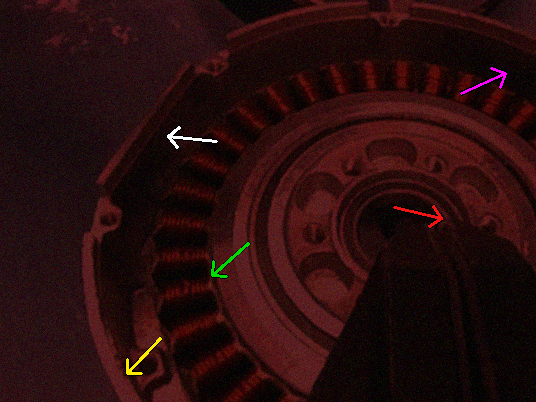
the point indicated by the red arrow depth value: 11.5 centimetres
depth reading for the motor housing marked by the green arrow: 11.0 centimetres
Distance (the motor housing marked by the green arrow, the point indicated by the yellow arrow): 2.1 centimetres
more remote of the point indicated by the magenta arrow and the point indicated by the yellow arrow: the point indicated by the magenta arrow
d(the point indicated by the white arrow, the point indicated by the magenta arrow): 6.4 centimetres
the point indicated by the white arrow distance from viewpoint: 12.2 centimetres
